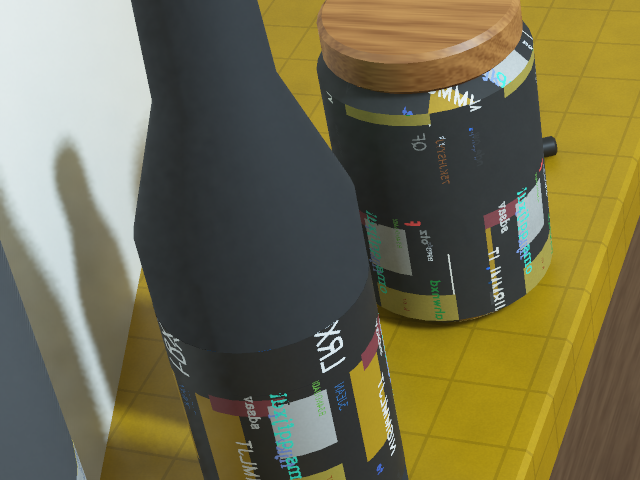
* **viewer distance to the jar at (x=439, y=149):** 53.8cm
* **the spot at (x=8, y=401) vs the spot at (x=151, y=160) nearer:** the spot at (x=8, y=401)
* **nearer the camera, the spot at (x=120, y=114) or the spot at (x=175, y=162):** the spot at (x=175, y=162)
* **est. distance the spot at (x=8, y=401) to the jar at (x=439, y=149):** 26.2cm
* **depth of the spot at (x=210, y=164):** 39.7cm
